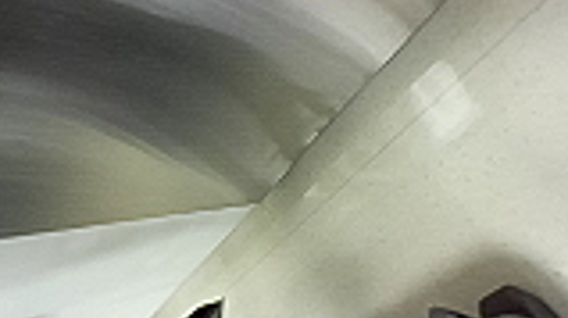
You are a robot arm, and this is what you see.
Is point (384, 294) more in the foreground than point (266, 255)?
yes
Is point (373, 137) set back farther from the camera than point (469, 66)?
yes
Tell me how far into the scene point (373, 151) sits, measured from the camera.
It's roughly 778 mm from the lens.
